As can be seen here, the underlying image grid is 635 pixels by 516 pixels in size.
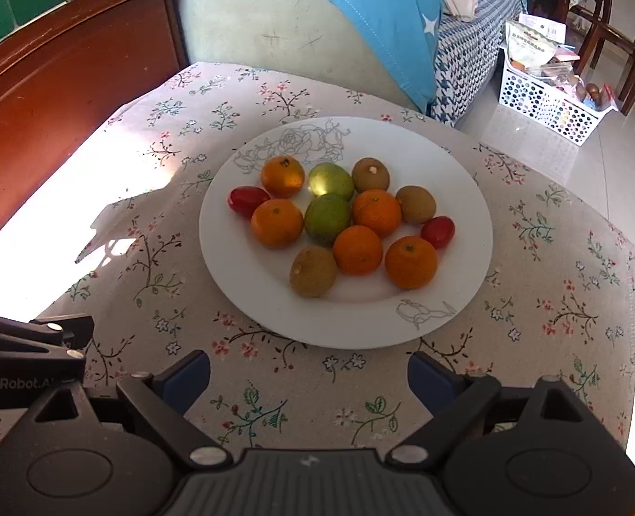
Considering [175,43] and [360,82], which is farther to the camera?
[175,43]

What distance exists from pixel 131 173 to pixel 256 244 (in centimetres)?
16.3

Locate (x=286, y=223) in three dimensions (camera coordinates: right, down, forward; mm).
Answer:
(-19, -21, 211)

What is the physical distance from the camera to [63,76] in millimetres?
253

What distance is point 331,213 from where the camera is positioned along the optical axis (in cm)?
21.0

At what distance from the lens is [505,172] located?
10.70 inches

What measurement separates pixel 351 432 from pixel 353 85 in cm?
32.1

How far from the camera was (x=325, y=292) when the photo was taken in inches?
7.68

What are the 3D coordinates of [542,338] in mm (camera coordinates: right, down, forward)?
(154, 53, 193)

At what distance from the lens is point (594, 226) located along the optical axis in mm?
243

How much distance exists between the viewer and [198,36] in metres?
0.368

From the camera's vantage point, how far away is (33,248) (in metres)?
0.238

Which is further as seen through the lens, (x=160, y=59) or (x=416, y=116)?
(x=160, y=59)

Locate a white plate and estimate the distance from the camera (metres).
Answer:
(465, 187), 0.243 metres

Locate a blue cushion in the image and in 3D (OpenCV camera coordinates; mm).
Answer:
(396, 21), at (73, -215, 251)

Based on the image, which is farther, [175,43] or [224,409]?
[175,43]

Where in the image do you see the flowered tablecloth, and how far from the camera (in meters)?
[176, 118], 0.324 meters

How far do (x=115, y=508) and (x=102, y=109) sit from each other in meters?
0.428

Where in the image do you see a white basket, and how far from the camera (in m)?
(552, 99), 0.828 m

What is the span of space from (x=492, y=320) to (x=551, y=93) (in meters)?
1.051

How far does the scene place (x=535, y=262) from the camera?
224 millimetres

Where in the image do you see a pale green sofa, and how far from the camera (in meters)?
(267, 26), 0.316 meters
